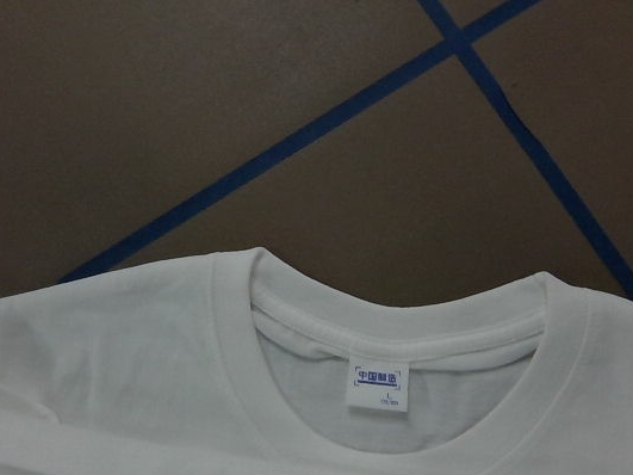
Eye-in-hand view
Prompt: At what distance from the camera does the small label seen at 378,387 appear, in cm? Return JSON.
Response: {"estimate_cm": 27.4}

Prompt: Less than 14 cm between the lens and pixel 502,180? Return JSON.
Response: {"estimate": false}

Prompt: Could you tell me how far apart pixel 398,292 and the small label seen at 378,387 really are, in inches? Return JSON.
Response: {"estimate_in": 1.9}

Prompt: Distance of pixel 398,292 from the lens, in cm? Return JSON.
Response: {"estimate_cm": 28.6}

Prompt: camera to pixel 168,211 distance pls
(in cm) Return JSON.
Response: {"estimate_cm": 29.6}

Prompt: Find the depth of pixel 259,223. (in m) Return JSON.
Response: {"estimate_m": 0.293}

